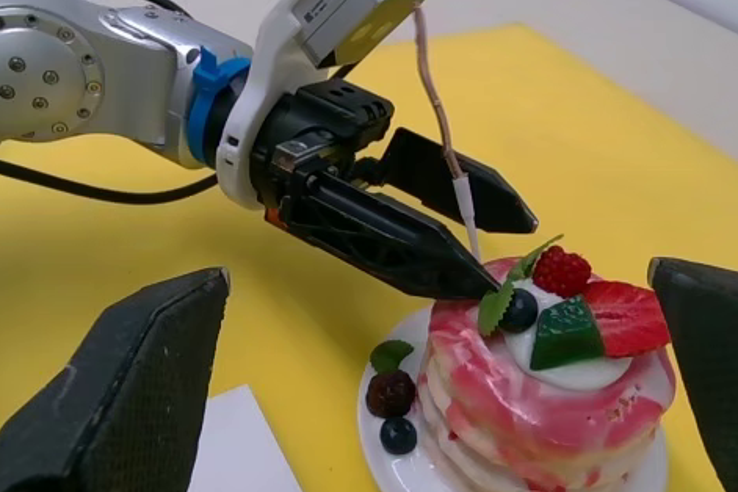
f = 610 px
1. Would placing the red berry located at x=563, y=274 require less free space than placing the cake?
Yes
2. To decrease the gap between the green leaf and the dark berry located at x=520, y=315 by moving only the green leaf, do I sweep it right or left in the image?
Right
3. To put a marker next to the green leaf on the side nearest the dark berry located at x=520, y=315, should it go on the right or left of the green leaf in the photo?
Right
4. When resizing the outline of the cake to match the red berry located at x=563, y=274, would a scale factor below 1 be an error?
No
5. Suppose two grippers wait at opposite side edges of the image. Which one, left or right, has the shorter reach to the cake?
Right
